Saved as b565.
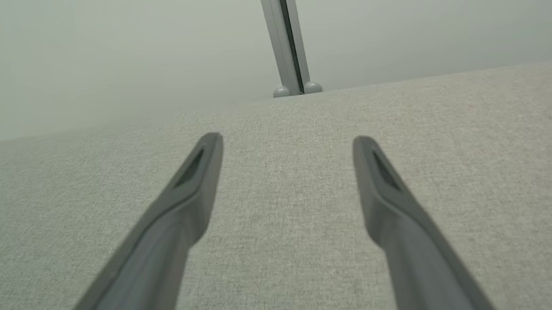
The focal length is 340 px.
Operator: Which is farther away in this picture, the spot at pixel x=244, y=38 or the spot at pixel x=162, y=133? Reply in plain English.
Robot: The spot at pixel x=244, y=38 is further away.
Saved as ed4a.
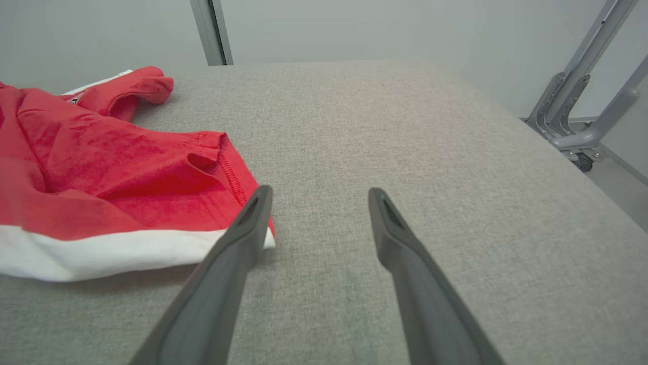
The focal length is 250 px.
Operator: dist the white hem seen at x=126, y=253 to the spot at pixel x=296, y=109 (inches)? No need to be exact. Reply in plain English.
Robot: The distance is about 7 in.
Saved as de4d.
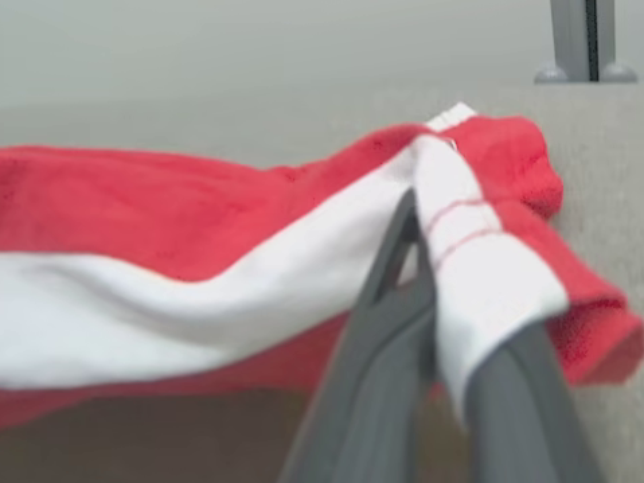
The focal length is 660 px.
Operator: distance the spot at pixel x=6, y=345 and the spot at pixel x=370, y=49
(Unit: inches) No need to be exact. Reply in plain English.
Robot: Straight line: 26 in.
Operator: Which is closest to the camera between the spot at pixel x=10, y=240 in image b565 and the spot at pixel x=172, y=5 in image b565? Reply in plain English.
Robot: Should be the spot at pixel x=10, y=240 in image b565.
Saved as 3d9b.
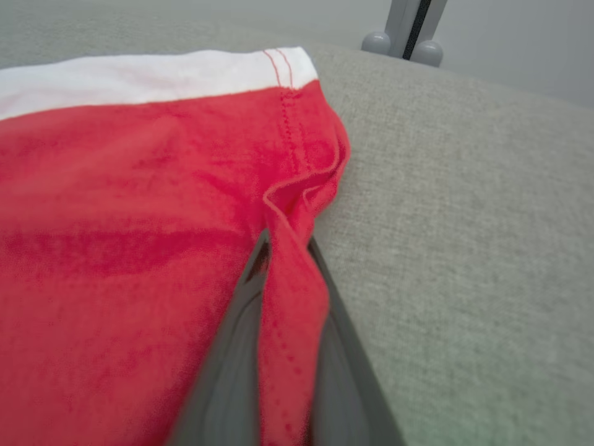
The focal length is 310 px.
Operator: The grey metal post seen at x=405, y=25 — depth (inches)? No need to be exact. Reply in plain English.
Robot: The depth is 15 in.
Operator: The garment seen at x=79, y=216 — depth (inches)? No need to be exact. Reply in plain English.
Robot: Approximately 3 in.
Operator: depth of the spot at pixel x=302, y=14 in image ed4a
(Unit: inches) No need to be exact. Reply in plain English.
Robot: Around 23 in.
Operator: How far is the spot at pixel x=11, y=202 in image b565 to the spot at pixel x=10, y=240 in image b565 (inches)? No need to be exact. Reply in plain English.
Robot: ~3 in
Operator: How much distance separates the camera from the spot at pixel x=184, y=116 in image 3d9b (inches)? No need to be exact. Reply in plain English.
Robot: Approximately 5 in.
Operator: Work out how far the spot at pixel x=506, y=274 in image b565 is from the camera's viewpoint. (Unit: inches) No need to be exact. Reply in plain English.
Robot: It's about 7 in away.
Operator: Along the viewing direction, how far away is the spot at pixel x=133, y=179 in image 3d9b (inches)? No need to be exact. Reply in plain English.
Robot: Approximately 4 in.
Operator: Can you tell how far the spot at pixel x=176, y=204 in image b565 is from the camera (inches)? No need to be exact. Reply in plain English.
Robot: About 3 in from the camera.
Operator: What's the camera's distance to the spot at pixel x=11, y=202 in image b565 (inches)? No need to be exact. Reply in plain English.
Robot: Around 14 in.
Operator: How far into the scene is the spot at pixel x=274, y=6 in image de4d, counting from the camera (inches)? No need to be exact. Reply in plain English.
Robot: 30 in.
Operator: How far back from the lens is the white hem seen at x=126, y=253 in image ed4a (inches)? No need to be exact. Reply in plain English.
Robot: I'd say 5 in.
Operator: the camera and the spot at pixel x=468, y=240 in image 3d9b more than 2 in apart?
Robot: yes
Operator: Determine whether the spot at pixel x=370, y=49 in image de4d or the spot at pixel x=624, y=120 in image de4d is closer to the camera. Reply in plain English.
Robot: The spot at pixel x=624, y=120 in image de4d is closer to the camera.
